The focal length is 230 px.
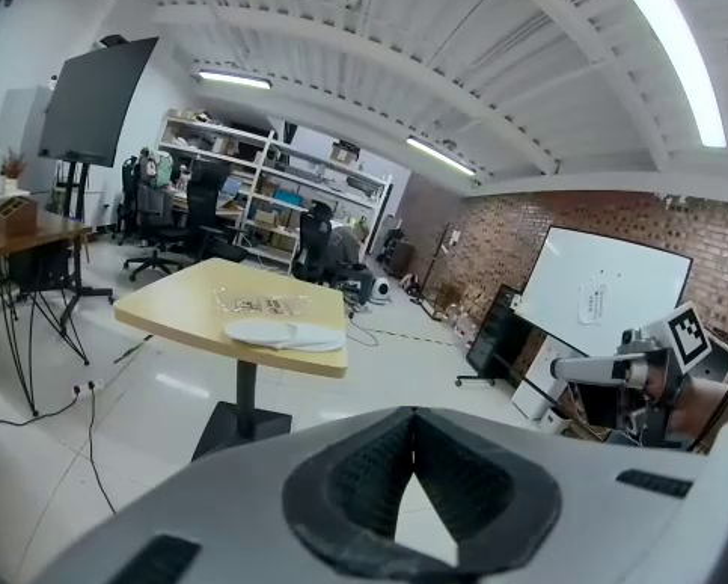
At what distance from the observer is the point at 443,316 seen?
12.186 ft

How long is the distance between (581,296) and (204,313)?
2.088m

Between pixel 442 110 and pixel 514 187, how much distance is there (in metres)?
1.613

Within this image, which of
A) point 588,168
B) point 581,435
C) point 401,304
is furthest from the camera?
point 401,304

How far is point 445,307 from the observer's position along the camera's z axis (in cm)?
382.3

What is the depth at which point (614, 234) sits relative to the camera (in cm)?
133.9

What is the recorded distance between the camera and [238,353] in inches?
18.98

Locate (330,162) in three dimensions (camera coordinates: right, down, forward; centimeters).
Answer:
(-55.1, -194.4, 323.7)

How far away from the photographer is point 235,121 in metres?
3.891

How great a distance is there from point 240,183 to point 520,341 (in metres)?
3.891

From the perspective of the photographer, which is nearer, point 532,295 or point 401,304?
point 532,295

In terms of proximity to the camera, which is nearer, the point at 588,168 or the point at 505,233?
the point at 588,168

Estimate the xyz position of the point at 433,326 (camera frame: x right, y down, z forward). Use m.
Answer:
(1.056, 0.538, 3.361)

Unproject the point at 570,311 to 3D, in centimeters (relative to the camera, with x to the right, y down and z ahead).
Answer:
(151.6, 14.2, 126.3)

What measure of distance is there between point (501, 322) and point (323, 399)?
190.0 centimetres

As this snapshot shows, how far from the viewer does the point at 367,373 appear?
1.776m

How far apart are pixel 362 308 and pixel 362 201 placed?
1.707 metres

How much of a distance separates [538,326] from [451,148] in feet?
8.248

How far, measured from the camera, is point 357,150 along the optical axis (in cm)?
333.6

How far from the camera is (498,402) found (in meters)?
1.779

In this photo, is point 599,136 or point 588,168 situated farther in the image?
point 588,168

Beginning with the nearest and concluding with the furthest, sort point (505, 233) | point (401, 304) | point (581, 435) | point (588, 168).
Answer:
1. point (581, 435)
2. point (588, 168)
3. point (505, 233)
4. point (401, 304)

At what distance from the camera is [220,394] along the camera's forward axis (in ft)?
3.734
